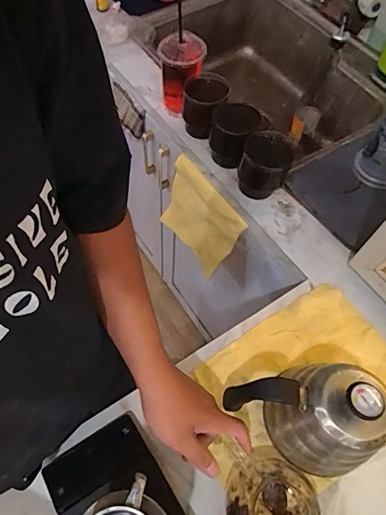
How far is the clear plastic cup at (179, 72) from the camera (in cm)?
78.4
